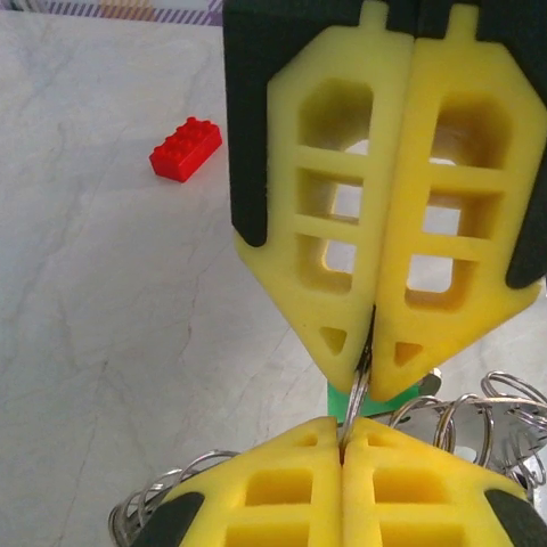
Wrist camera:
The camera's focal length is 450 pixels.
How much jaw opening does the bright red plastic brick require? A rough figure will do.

3 cm

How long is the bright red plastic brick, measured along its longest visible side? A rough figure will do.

7 cm

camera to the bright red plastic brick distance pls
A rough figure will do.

38 cm

